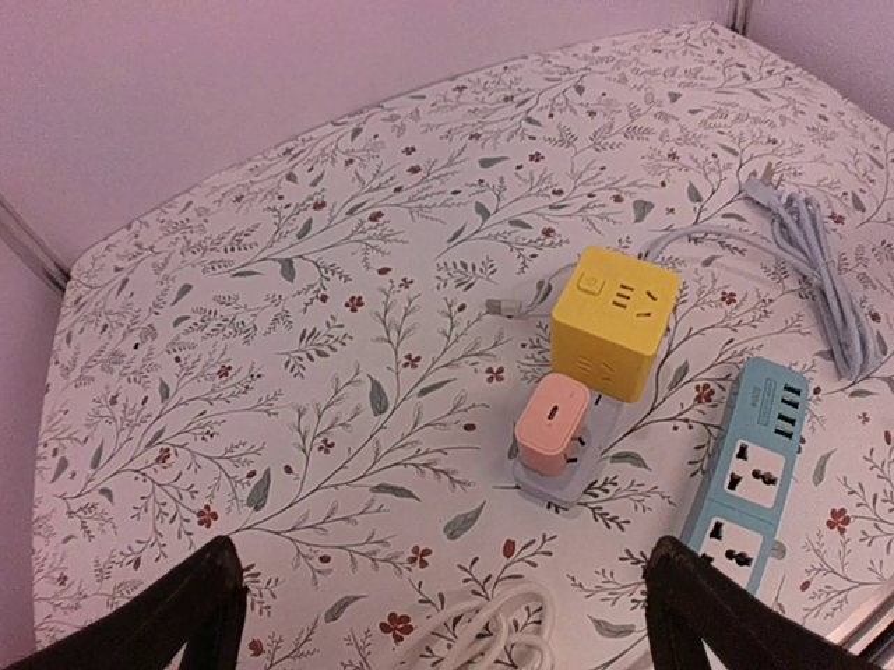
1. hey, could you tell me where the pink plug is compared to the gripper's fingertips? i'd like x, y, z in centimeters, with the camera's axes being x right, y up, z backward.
(5.3, 0.6, -13.7)
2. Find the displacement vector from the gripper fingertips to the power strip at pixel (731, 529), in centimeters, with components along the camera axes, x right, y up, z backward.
(15.6, -5.7, -11.8)
